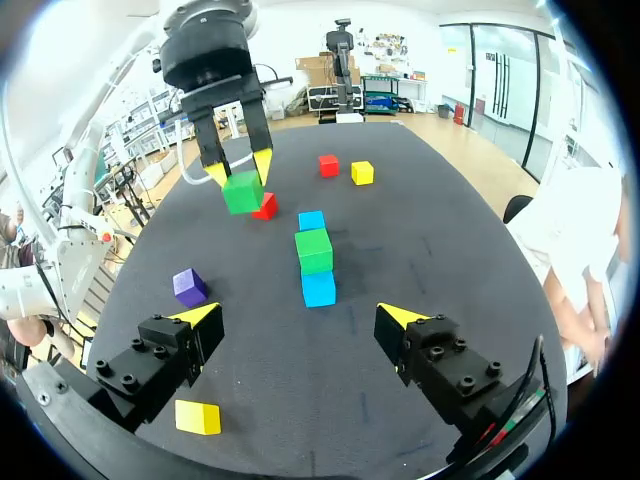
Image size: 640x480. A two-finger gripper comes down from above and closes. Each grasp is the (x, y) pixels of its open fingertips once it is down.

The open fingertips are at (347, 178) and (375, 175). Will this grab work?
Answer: Yes

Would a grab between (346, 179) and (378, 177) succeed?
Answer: Yes

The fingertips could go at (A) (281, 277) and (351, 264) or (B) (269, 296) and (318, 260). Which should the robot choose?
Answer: A

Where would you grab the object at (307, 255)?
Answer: [[290, 274], [342, 267]]

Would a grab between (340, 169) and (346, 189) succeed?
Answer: No

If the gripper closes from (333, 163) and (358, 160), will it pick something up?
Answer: No

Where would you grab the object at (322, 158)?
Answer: [[314, 171], [342, 167]]

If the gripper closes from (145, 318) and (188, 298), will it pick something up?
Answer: No

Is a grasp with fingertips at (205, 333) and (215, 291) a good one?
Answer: No

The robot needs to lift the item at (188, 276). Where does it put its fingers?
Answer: [[172, 299], [217, 282]]

